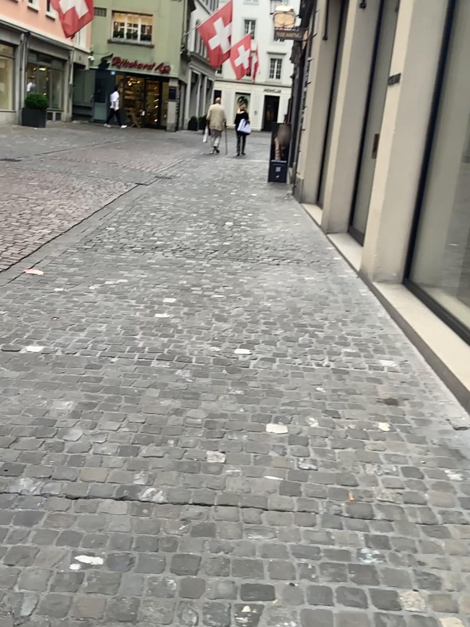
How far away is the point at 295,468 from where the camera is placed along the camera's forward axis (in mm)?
2826

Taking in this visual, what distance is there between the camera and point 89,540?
2.24m

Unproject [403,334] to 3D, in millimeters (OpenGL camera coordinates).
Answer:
(1136, -144, -4653)

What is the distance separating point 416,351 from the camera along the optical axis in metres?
4.35

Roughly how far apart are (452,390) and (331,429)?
0.74 meters

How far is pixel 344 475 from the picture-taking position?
2799 mm

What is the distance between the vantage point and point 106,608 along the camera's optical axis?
1.95m

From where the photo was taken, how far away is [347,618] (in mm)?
1980

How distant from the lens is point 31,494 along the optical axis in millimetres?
2480

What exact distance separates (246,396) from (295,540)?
124cm

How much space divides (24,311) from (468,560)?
3274mm

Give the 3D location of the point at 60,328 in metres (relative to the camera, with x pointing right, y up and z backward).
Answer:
(-1.08, -0.09, -4.32)

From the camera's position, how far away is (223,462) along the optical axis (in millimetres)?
2843

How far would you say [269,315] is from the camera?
4903mm

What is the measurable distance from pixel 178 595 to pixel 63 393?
1.56m

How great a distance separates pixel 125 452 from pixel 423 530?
1199 millimetres

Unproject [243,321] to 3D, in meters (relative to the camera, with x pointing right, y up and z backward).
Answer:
(0.06, -0.06, -4.72)
